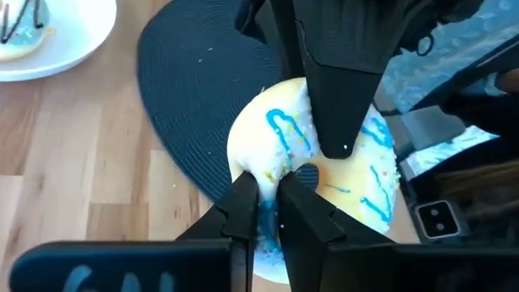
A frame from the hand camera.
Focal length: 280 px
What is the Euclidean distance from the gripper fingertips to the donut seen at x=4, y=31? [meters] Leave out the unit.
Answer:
0.233
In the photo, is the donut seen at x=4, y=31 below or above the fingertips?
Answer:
above
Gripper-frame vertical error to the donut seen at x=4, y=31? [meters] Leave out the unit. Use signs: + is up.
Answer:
0.058
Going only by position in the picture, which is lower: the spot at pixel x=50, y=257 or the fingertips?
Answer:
the spot at pixel x=50, y=257
